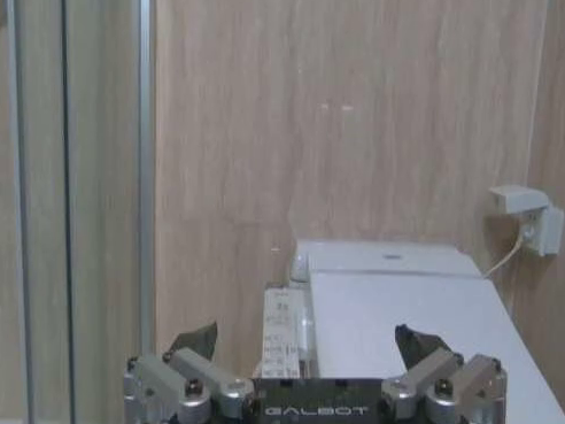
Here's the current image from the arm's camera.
The segment joining the surface at (435, 132) and the surface at (371, 278) has a length of 464 millimeters.
The z-distance from the camera to the surface at (232, 257) is 1072 millimeters.
The distance between the lens and the surface at (229, 359) is 1101 millimeters.
